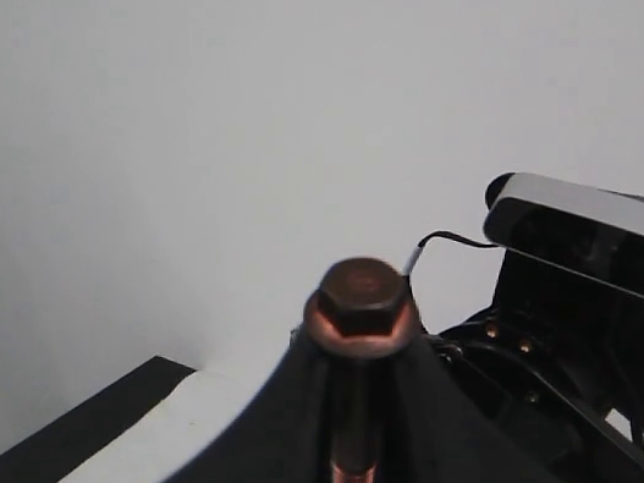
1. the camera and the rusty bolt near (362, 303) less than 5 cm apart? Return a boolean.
false
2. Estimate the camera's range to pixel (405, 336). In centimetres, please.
approx. 10.2 cm
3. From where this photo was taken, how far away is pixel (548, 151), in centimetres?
approx. 50.9 cm
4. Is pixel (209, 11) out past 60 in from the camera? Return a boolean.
false
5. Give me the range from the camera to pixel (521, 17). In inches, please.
approx. 19.0 in
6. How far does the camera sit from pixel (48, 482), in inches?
approx. 24.0 in
